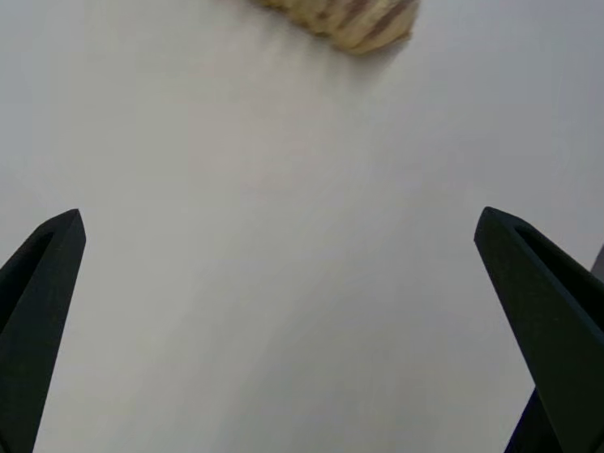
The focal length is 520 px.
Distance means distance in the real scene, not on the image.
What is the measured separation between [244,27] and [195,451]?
0.246 metres

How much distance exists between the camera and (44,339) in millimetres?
90

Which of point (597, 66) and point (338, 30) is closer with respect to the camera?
point (338, 30)

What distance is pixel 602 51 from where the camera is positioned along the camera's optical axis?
14.23 inches

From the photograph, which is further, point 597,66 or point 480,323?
point 597,66

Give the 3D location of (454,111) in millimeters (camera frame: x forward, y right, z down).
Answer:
(333, 92, -70)

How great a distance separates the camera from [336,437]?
27.9 centimetres

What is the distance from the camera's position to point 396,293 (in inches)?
11.89

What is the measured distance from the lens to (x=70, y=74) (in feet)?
0.969

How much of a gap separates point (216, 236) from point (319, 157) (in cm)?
7.6

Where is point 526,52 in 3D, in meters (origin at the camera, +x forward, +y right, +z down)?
(0.351, 0.141, -0.110)

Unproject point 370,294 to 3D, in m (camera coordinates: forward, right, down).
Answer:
(0.299, 0.037, 0.039)

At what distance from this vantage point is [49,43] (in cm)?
29.7

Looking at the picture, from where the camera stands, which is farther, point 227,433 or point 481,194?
point 481,194

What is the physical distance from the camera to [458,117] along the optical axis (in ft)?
1.092

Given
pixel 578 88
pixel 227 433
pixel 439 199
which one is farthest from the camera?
pixel 578 88

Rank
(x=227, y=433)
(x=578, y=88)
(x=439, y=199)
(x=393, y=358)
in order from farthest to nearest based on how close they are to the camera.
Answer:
(x=578, y=88), (x=439, y=199), (x=393, y=358), (x=227, y=433)

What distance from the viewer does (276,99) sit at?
31.4 centimetres

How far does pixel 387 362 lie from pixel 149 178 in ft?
0.552

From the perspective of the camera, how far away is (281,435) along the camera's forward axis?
27.4cm

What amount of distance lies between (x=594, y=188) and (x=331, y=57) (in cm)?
17.9

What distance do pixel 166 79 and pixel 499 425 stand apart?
27.3cm

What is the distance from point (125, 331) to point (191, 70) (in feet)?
0.512
